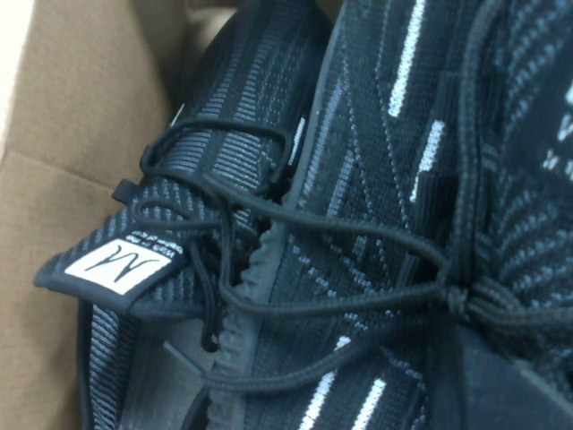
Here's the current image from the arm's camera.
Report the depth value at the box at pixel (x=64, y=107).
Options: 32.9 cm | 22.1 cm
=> 22.1 cm
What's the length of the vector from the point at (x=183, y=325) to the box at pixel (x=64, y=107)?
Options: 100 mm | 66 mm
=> 100 mm
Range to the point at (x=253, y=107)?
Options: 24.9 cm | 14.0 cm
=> 24.9 cm
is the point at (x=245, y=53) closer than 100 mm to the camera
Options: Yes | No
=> No
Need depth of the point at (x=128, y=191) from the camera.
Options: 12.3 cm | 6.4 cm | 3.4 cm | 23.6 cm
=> 23.6 cm
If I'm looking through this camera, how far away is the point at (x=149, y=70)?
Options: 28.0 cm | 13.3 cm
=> 28.0 cm
